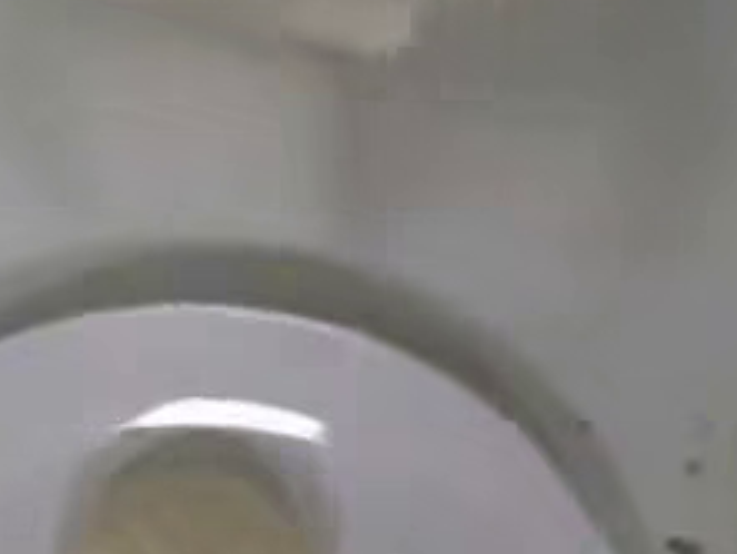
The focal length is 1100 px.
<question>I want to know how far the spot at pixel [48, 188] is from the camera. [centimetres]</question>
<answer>35.0</answer>
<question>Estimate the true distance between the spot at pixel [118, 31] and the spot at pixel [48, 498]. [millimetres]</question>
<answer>152</answer>
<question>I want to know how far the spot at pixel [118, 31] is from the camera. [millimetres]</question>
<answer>361</answer>
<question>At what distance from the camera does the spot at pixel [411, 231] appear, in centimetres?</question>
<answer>37.3</answer>
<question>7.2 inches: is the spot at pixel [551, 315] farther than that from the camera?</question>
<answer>yep</answer>
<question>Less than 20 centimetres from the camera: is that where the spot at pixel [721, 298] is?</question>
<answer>nope</answer>
